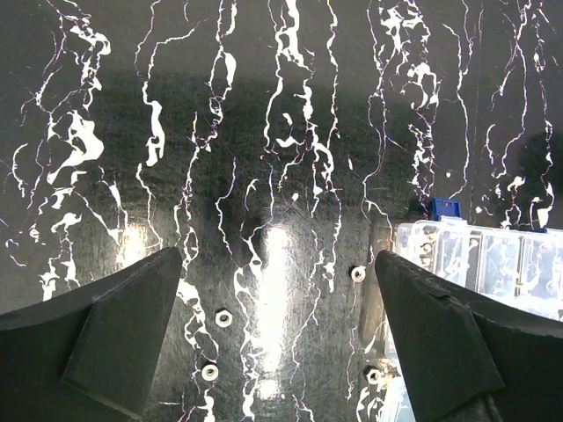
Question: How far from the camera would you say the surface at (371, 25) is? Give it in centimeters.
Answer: 31.3 centimeters.

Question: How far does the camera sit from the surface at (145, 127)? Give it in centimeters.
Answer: 27.3 centimeters.

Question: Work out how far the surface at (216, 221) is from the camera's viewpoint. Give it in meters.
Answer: 0.286 meters.

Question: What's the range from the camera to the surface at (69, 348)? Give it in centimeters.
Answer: 7.3 centimeters.

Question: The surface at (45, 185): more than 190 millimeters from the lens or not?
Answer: Yes.

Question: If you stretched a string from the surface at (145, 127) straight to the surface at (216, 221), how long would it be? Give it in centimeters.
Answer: 9.4 centimeters.

